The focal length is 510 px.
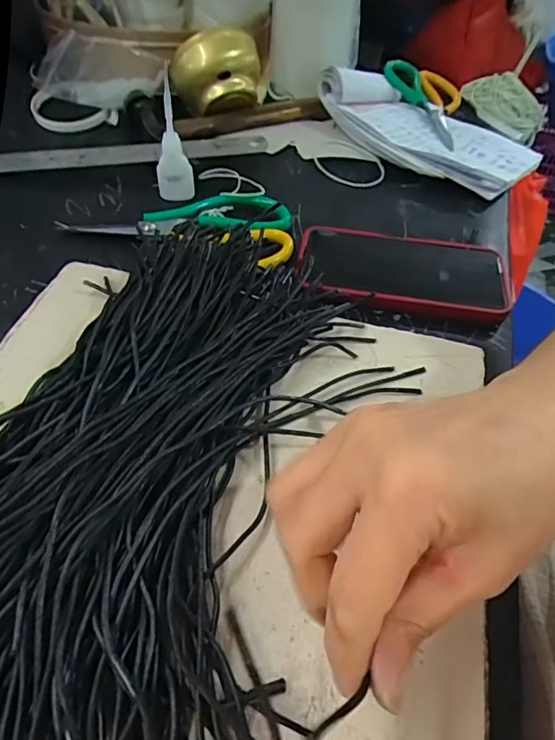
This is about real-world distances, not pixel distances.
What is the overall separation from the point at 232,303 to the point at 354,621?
0.714 ft

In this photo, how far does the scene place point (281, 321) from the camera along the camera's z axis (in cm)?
31.1

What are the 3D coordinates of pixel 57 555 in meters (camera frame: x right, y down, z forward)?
(-0.088, 0.074, 0.205)

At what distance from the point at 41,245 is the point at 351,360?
27.9 cm

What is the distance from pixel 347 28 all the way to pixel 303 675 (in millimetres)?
679

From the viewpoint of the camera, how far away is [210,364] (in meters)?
0.28

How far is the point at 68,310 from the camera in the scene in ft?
1.12

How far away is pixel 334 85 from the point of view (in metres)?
0.54

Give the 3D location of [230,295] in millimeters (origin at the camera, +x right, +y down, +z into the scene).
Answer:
(-30, -48, 330)

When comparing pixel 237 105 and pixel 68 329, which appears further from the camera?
pixel 237 105

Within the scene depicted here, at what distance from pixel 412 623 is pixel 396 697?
0.071 ft

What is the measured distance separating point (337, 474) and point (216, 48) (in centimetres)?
51.5

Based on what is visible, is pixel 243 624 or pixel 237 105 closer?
pixel 243 624

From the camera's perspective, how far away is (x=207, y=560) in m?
0.23

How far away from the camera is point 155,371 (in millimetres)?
275

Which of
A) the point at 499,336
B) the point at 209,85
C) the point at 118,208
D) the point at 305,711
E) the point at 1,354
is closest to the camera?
the point at 305,711

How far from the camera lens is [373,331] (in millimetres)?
342

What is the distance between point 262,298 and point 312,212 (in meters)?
0.20

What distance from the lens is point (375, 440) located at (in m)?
0.16

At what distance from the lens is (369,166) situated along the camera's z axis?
53.8 centimetres

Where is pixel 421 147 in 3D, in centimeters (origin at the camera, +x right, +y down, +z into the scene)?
(15.2, -23.5, 53.9)

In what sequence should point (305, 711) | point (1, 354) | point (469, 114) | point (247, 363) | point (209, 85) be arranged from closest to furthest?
point (305, 711)
point (247, 363)
point (1, 354)
point (209, 85)
point (469, 114)

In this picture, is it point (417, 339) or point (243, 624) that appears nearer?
point (243, 624)
